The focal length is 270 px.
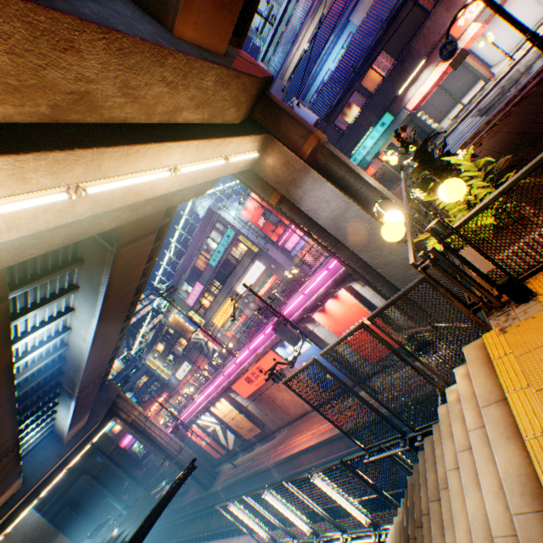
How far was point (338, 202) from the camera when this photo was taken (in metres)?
10.4

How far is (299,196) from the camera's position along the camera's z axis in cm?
1090

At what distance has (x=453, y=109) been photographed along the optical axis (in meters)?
22.5

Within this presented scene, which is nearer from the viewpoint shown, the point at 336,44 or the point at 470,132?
the point at 470,132

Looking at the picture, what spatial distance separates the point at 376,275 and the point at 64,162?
35.4 ft

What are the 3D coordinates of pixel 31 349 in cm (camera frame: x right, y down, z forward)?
(-1098, 356, 1244)

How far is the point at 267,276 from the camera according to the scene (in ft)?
97.6

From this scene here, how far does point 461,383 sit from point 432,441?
5.42 ft

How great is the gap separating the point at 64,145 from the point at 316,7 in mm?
26087

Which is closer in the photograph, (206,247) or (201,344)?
(206,247)

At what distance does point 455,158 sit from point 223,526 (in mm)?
30378

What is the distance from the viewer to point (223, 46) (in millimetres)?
7309

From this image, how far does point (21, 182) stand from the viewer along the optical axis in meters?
3.72

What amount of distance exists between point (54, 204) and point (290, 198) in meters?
8.14

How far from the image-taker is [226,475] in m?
26.8

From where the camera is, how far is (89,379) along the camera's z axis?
17.6 m

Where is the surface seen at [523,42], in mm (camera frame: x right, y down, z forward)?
(14984, -13620, 16172)

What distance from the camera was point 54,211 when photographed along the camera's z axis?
4.50 meters

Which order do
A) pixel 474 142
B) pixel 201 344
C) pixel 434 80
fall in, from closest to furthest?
pixel 474 142 < pixel 434 80 < pixel 201 344

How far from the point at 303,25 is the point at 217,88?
70.4ft

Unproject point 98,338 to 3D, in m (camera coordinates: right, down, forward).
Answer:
(-8.95, 3.45, 14.07)

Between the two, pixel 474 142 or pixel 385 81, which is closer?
pixel 474 142

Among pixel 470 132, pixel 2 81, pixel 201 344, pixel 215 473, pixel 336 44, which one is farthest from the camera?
pixel 201 344
